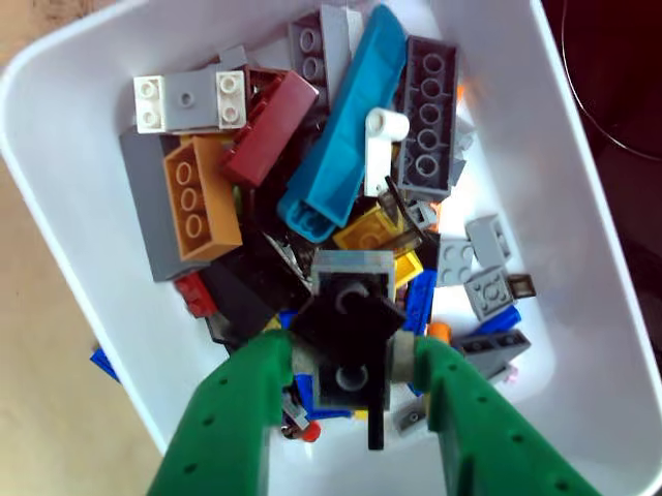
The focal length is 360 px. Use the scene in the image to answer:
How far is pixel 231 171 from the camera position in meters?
0.098

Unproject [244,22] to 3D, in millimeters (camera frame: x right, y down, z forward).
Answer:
(-26, -70, 109)

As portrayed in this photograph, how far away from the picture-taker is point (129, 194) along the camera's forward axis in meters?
0.117

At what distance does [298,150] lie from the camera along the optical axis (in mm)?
112

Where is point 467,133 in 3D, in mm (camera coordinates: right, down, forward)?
(50, -44, 132)

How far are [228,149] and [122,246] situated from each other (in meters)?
0.044

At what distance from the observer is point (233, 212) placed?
10.8 centimetres

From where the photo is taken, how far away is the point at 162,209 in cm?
11.4

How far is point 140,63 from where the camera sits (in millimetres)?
104

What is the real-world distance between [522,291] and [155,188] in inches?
5.50

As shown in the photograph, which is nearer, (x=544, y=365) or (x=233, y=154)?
(x=233, y=154)

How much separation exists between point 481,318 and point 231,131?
11.5 centimetres

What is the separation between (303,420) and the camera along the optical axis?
135mm

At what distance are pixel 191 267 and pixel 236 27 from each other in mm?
75

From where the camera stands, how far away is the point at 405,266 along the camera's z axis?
0.400 ft

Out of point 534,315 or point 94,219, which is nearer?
point 94,219

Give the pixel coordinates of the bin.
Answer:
(579, 207)

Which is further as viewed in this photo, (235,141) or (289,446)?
(289,446)
